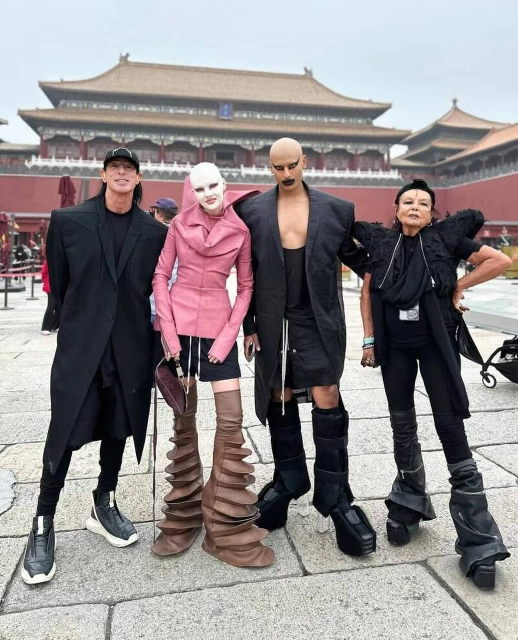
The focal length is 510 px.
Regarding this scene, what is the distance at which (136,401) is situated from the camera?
2.06 m

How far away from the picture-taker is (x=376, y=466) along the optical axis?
2.78 metres

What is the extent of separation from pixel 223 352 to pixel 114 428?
55 centimetres

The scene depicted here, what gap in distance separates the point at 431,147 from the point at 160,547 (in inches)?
1306

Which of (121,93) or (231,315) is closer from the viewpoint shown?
(231,315)

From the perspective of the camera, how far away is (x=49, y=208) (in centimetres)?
2497

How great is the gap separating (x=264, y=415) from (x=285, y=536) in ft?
1.68

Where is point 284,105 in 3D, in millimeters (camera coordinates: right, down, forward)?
(1463, -12260, 28922)

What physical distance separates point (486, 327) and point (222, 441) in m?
6.18

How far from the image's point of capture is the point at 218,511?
1973mm

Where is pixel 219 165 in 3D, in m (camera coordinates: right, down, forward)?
(-2.14, -8.38, 27.55)

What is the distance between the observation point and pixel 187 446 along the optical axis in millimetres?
2137

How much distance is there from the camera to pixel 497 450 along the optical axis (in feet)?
9.65

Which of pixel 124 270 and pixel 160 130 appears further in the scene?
pixel 160 130

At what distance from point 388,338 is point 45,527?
1.55 meters

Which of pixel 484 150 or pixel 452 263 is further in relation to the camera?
pixel 484 150

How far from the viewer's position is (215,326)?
204 cm

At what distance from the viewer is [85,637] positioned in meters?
1.54

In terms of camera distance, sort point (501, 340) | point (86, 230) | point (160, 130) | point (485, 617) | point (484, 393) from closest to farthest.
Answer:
point (485, 617), point (86, 230), point (484, 393), point (501, 340), point (160, 130)

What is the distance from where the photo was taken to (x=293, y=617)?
1618mm

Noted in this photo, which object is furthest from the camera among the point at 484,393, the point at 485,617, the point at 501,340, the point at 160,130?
the point at 160,130

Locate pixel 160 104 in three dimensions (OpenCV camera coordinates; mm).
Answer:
(-5465, -12003, 28172)

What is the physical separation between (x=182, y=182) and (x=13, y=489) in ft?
79.7
